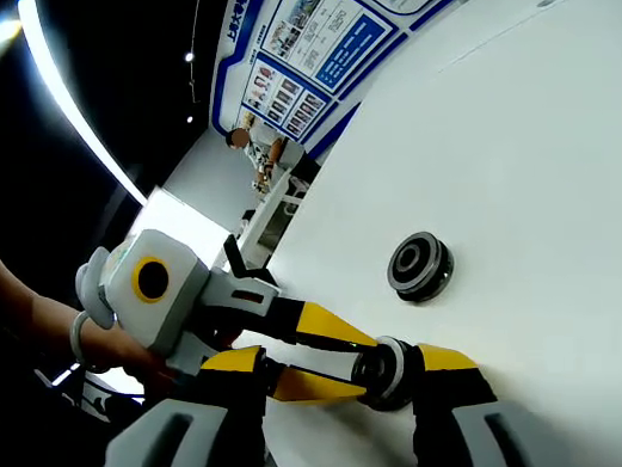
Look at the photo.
The distance from the camera to the point at (158, 302) is 5 inches.
The camera sees the point at (459, 315) at a depth of 4 inches.
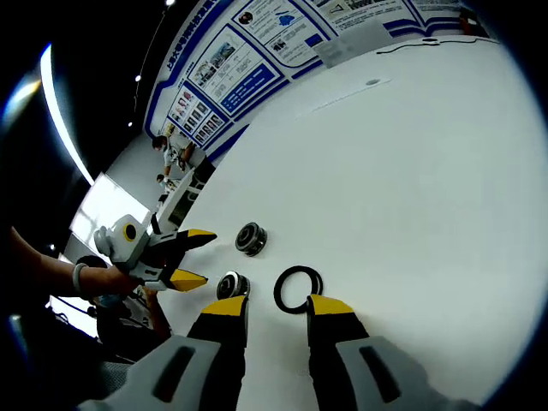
The distance from the camera to the point at (380, 73) is 12 inches.
The camera sees the point at (223, 187) at a depth of 20 inches.
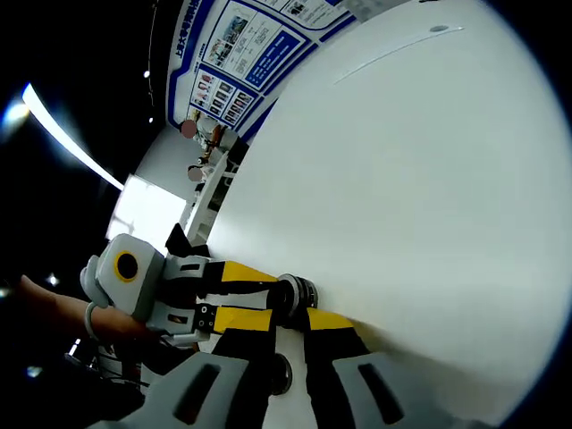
The distance from the camera to the point at (425, 323) is 3 inches.
The camera sees the point at (341, 106) at a depth of 9 inches.
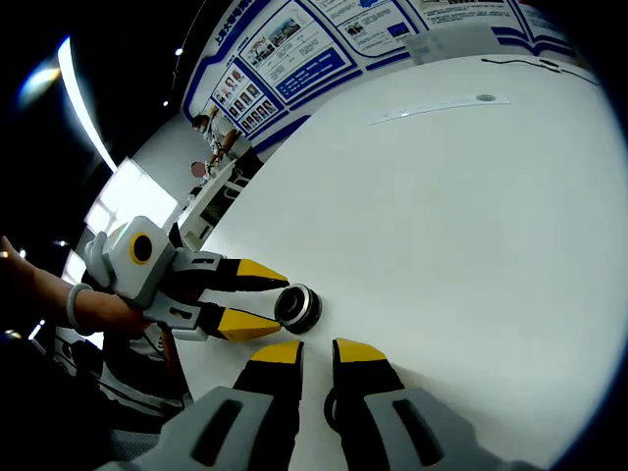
The distance from the camera to the point at (338, 78) is 67 inches.
The camera sees the point at (466, 340) at a depth of 4 inches.
